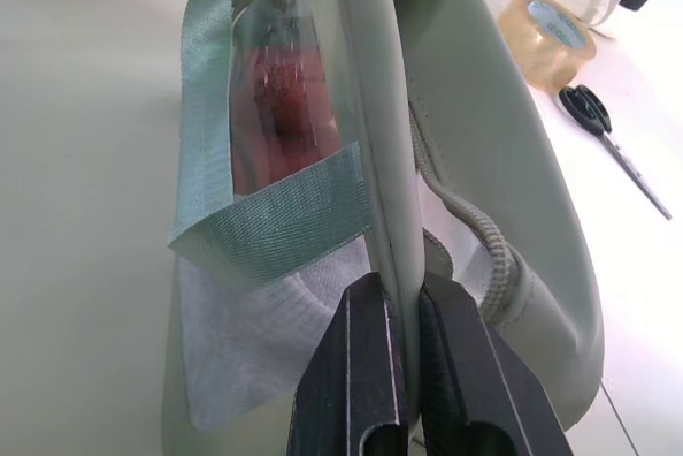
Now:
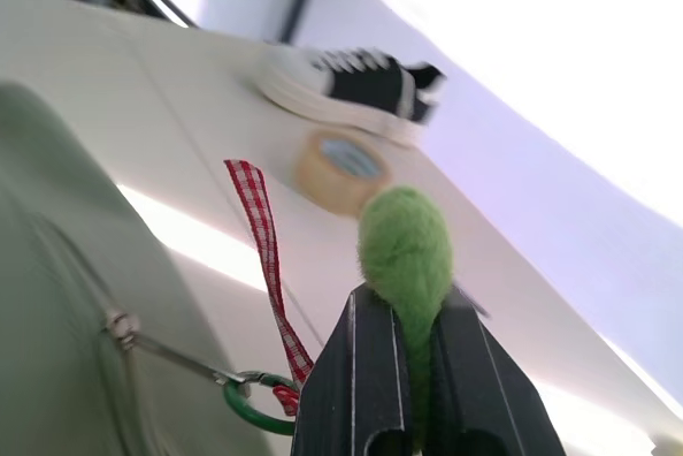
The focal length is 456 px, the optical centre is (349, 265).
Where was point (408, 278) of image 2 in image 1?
moved
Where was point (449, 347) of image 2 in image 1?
on the gripper
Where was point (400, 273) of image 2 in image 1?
moved
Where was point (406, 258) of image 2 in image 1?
moved
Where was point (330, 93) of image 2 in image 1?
out of view
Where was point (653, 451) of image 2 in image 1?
out of view
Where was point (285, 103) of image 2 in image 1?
out of view
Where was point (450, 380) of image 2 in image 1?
on the gripper
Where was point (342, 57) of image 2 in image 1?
out of view
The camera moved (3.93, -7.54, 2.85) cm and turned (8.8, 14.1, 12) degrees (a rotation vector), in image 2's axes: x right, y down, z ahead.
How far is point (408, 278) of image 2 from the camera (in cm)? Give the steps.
In image 1: it moved, so can't triangulate
Depth ≈ 7.6 cm
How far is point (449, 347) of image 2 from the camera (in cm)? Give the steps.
In image 1: it moves with the camera, so can't triangulate
Depth ≈ 6.8 cm
